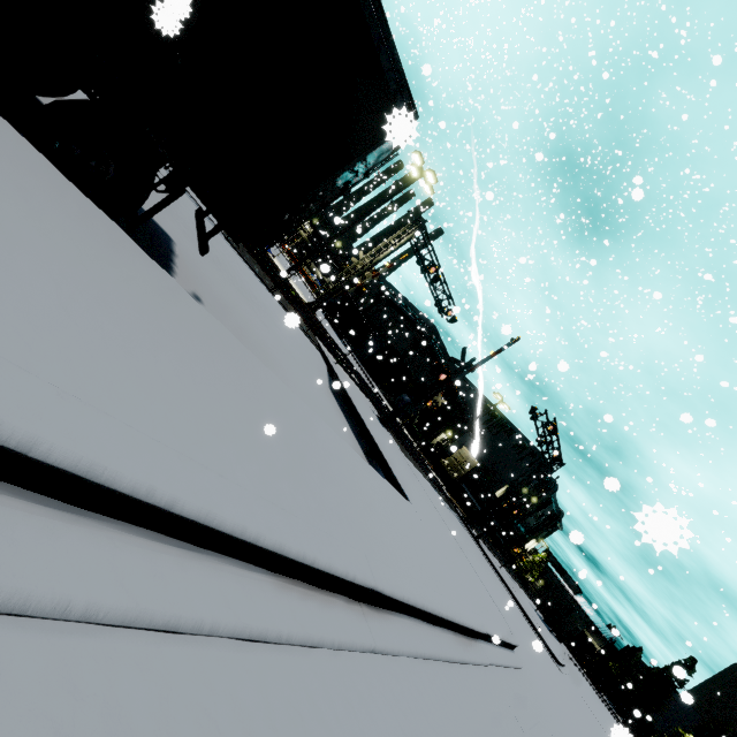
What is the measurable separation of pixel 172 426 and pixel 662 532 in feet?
7.81

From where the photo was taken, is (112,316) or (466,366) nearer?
(112,316)

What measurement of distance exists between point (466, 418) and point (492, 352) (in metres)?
46.4

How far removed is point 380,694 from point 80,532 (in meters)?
2.67

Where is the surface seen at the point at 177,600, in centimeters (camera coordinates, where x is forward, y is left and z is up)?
(171, 89, -108)

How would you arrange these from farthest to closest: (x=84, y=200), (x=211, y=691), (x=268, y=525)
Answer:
(x=84, y=200) > (x=268, y=525) > (x=211, y=691)

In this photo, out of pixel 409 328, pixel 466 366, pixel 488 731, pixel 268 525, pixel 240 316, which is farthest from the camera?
pixel 409 328

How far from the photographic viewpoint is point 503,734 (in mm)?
4996

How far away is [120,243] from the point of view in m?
3.21

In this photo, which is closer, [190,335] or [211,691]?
[211,691]

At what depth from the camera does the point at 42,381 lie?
4.95ft

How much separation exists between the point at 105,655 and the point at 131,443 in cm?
82

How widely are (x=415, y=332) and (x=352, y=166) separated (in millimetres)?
44842

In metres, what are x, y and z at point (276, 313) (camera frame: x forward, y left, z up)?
(10.76, 2.67, 1.60)

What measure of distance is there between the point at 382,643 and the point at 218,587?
2056 millimetres

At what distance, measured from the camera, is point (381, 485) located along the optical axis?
6988 mm

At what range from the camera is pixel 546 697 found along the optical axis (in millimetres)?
10445

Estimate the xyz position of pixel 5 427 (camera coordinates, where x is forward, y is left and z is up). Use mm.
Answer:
(1268, 1250, -204)

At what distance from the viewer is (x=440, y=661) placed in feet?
15.0

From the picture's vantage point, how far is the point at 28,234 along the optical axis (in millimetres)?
2119

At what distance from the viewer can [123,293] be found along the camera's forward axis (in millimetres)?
2693

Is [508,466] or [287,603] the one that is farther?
[508,466]

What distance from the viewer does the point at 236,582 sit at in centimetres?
213
